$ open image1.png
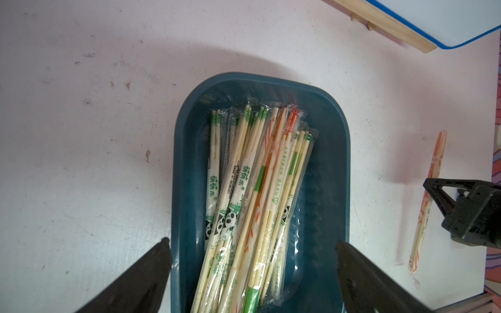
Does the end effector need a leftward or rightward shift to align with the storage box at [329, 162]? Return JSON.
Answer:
{"value": "right"}
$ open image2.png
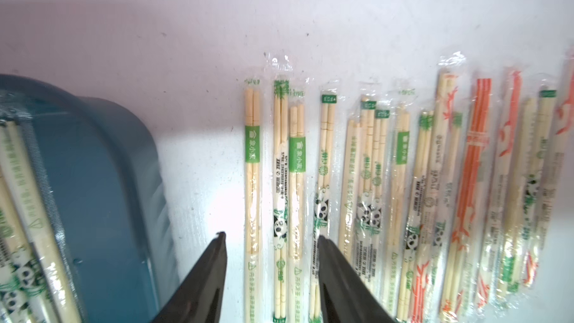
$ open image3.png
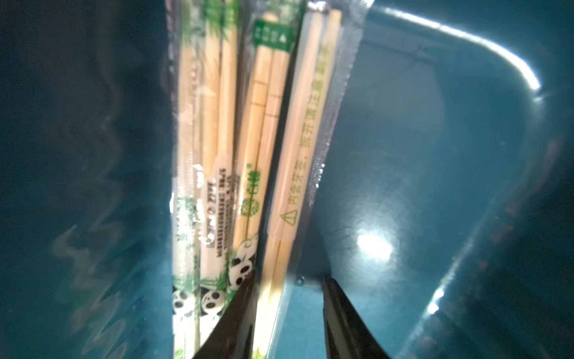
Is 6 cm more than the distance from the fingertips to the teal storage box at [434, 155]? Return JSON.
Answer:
{"value": false}
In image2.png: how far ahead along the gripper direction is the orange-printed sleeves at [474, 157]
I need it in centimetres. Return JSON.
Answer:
{"value_cm": 9.7}
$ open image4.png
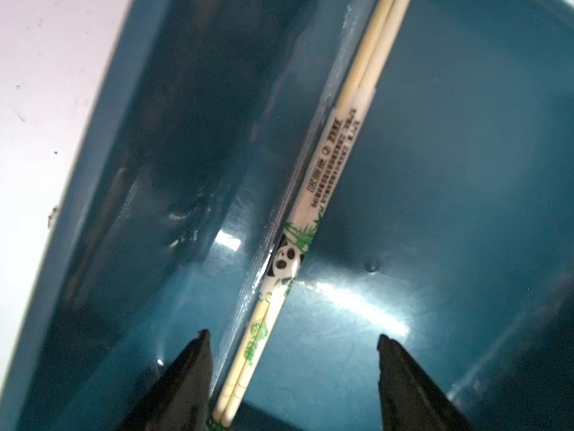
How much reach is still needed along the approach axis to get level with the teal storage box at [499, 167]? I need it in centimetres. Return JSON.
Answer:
{"value_cm": 3.7}
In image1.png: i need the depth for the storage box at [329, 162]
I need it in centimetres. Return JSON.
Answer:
{"value_cm": 19.7}
